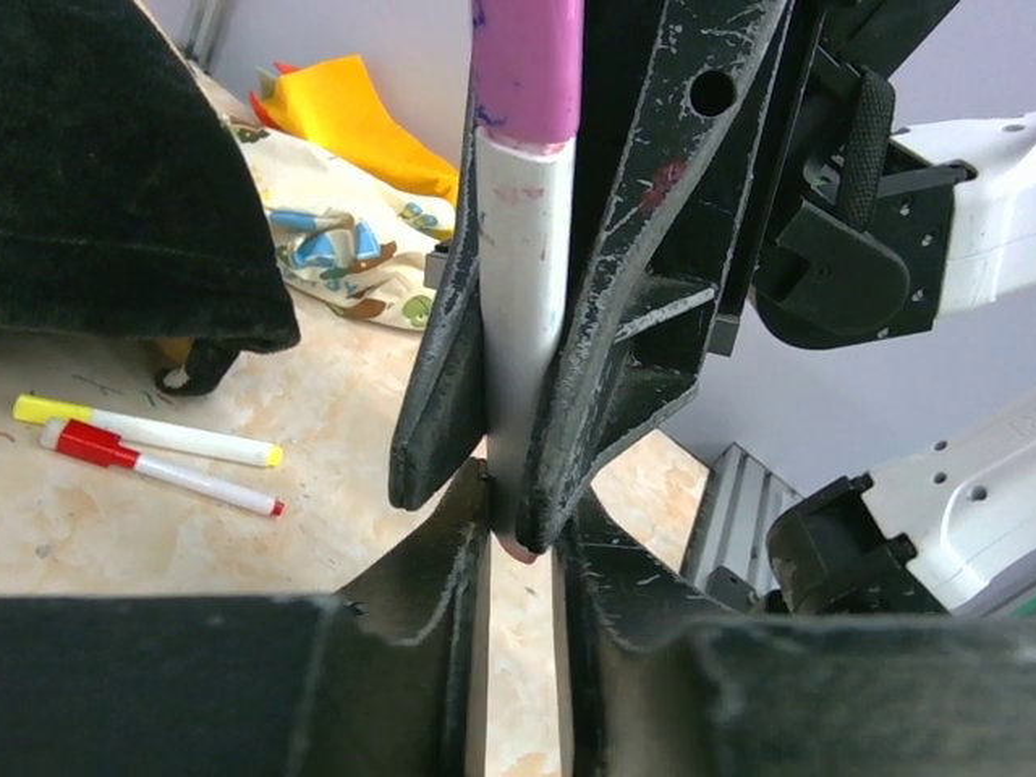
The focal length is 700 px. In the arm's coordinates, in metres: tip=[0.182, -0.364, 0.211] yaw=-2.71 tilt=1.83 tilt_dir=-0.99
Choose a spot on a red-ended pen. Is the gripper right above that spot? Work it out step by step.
Red-ended pen: at (75, 437)
Where the gripper would land: (523, 479)
Error right in the image ≈ -0.133 m
Error up in the image ≈ 0.136 m
Image right, in the arm's axes = (cos(yaw), sin(yaw)) = (cos(-2.71), sin(-2.71)) = (-0.908, -0.418)
Image up, in the arm's axes = (-sin(yaw), cos(yaw)) = (0.418, -0.908)
Move = error right × image right + error up × image up = -0.133 × (-0.908, -0.418) + 0.136 × (0.418, -0.908) = (0.178, -0.068) m
New position = tip + move = (0.182, -0.364) + (0.178, -0.068) = (0.360, -0.432) m
Distance to move = √(0.178² + (-0.068)²) = 0.191 m
Lined up (within 0.02 m)? 0.191 ≥ 0.02, so no
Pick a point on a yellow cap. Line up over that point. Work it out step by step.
Yellow cap: at (38, 408)
Where the gripper would land: (523, 479)
Error right in the image ≈ -0.154 m
Error up in the image ≈ 0.146 m
Image right, in the arm's axes = (cos(yaw), sin(yaw)) = (cos(-2.71), sin(-2.71)) = (-0.908, -0.418)
Image up, in the arm's axes = (-sin(yaw), cos(yaw)) = (0.418, -0.908)
Move = error right × image right + error up × image up = -0.154 × (-0.908, -0.418) + 0.146 × (0.418, -0.908) = (0.201, -0.068) m
New position = tip + move = (0.182, -0.364) + (0.201, -0.068) = (0.383, -0.432) m
Distance to move = √(0.201² + (-0.068)²) = 0.212 m
Lined up before the move (within 0.02 m)? 0.212 ≥ 0.02, so no
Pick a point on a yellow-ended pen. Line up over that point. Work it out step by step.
Yellow-ended pen: at (165, 436)
Where the gripper would land: (523, 479)
Error right in the image ≈ -0.102 m
Error up in the image ≈ 0.161 m
Image right, in the arm's axes = (cos(yaw), sin(yaw)) = (cos(-2.71), sin(-2.71)) = (-0.908, -0.418)
Image up, in the arm's axes = (-sin(yaw), cos(yaw)) = (0.418, -0.908)
Move = error right × image right + error up × image up = -0.102 × (-0.908, -0.418) + 0.161 × (0.418, -0.908) = (0.160, -0.104) m
New position = tip + move = (0.182, -0.364) + (0.160, -0.104) = (0.342, -0.468) m
Distance to move = √(0.160² + (-0.104)²) = 0.191 m
Lined up before the move (within 0.02 m)? 0.191 ≥ 0.02, so no
